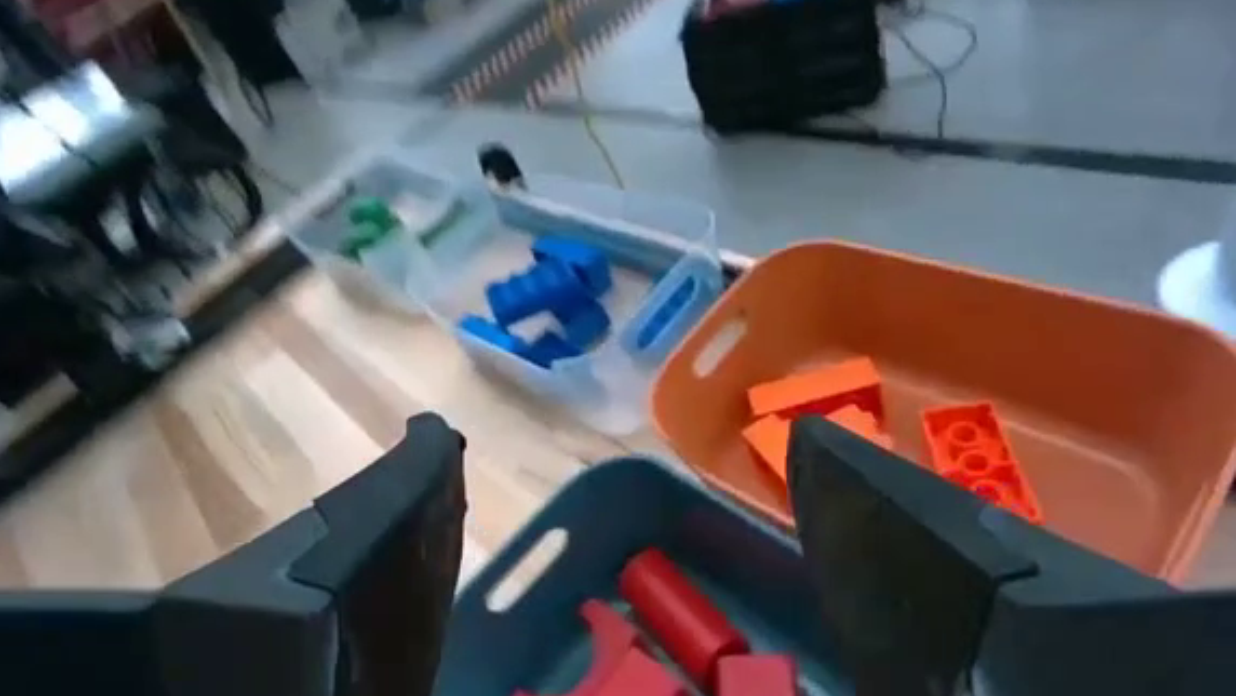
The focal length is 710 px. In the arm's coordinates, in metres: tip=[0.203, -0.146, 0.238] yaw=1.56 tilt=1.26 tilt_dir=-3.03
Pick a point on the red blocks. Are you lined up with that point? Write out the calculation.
Red blocks: at (675, 640)
Spot straight below the gripper: below the image
Offset right in the image ≈ -0.041 m
Offset up in the image ≈ 0.080 m
Image right, in the arm's axes = (cos(yaw), sin(yaw)) = (cos(1.56), sin(1.56)) = (0.011, 1.000)
Image up, in the arm's axes = (-sin(yaw), cos(yaw)) = (-1.000, 0.011)
Move = offset right · image right + offset up · image up = -0.041 · (0.011, 1.000) + 0.080 · (-1.000, 0.011) = (-0.080, -0.040) m
New position = tip + move = (0.203, -0.146) + (-0.080, -0.040) = (0.123, -0.186) m
Length of the move = √((-0.080)² + (-0.040)²) = 0.089 m
Lined up (within 0.02 m)? 0.089 ≥ 0.02, so no
